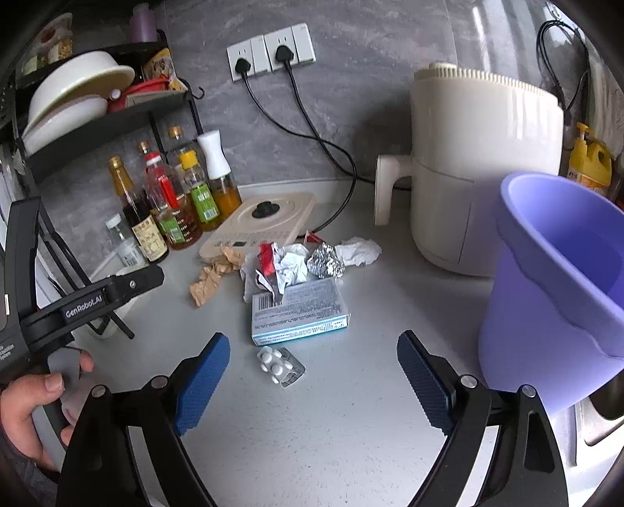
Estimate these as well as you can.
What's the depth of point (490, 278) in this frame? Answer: 26.3 centimeters
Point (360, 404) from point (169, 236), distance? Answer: 47.1 centimeters
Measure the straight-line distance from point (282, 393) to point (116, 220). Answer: 47.4 centimeters
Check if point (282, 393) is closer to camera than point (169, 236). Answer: yes
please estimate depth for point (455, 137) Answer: 18.0 centimeters
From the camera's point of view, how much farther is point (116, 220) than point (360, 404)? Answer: 18.7 centimeters
